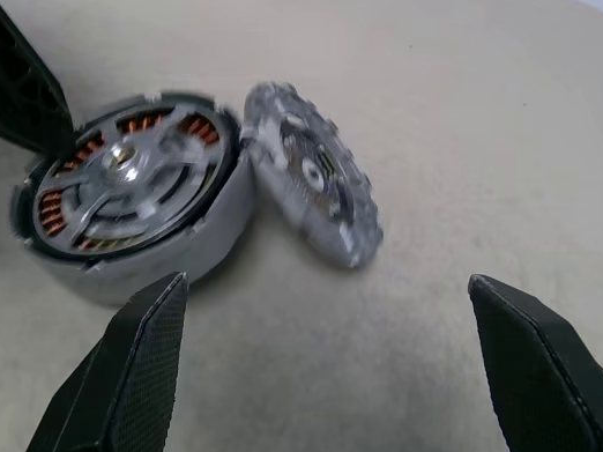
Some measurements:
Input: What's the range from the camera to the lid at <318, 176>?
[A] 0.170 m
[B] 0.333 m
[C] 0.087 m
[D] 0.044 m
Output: A
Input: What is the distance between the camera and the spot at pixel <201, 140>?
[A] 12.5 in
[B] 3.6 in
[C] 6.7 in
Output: C
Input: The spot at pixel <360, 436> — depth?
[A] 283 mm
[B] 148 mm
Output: B
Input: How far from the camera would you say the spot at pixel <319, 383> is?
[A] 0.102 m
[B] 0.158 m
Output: B
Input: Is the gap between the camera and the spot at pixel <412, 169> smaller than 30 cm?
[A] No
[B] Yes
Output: B
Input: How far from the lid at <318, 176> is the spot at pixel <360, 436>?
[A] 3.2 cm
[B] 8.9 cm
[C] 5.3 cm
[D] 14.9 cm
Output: B
